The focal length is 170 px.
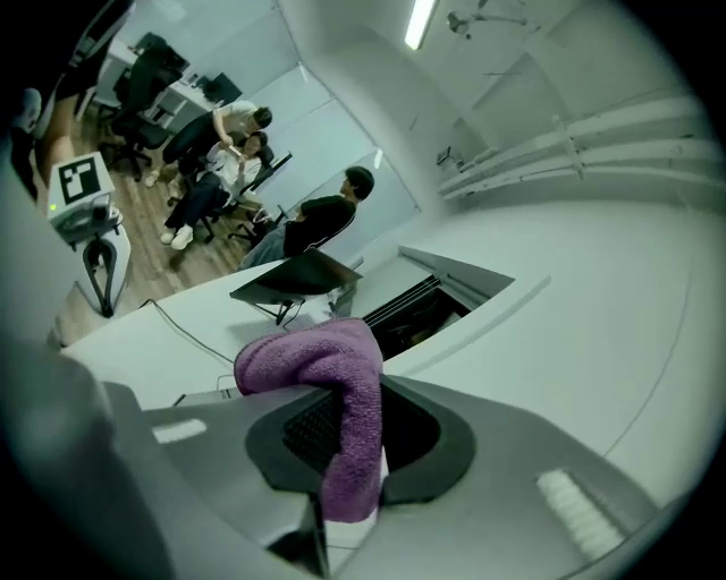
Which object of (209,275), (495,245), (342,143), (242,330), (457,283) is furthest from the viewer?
(342,143)

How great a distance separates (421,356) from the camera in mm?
571

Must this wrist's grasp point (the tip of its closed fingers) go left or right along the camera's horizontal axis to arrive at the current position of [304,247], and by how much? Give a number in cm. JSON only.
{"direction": "left", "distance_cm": 39.6}

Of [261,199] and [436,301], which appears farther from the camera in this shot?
[261,199]

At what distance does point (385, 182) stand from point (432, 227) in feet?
3.412

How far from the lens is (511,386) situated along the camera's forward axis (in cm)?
31.1

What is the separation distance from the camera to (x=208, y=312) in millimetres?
500

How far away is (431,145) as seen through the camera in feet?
7.314

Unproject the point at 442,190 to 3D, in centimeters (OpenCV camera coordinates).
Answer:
(128.7, -158.2, 236.6)

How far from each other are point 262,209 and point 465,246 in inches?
82.83

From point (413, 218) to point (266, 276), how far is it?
8.801 feet

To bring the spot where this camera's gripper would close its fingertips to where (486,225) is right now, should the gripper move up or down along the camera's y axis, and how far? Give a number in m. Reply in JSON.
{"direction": "up", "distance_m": 0.617}

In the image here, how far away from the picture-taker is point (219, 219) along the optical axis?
71.40 inches

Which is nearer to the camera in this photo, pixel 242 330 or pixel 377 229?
pixel 242 330

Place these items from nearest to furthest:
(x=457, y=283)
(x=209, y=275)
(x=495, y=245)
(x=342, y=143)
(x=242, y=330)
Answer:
(x=242, y=330) < (x=495, y=245) < (x=457, y=283) < (x=209, y=275) < (x=342, y=143)

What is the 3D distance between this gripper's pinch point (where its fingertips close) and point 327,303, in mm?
1465

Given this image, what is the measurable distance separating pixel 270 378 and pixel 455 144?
365.6 cm

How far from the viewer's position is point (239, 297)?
53.4 centimetres

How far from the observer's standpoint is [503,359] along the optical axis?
38.4 centimetres

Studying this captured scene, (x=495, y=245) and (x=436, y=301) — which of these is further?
(x=436, y=301)

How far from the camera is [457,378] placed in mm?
432

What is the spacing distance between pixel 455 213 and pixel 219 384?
3.377 meters

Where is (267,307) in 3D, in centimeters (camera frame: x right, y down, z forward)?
(-48.5, 9.0, 81.2)

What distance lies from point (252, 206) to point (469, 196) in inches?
137.54

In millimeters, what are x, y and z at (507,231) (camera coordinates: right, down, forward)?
(1000, -402, 939)

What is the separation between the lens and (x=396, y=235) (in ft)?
8.884

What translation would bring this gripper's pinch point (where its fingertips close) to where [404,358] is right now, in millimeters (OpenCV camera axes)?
(165, 204, 501)
